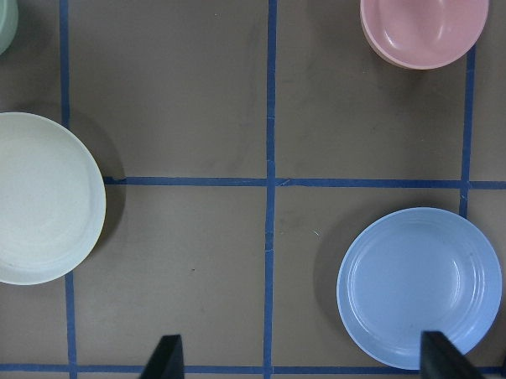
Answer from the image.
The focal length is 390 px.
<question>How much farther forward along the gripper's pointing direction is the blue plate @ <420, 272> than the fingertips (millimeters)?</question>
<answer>about 321 mm</answer>
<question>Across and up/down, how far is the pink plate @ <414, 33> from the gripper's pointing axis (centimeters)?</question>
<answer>15.6 cm to the right, 21.9 cm up</answer>
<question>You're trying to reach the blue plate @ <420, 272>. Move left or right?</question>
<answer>right</answer>
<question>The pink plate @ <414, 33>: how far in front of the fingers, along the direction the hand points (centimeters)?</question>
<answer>about 32.2 cm</answer>
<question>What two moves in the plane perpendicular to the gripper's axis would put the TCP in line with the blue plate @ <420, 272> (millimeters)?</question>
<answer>174 mm to the right, 66 mm down</answer>
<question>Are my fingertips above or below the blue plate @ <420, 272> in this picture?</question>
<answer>below</answer>
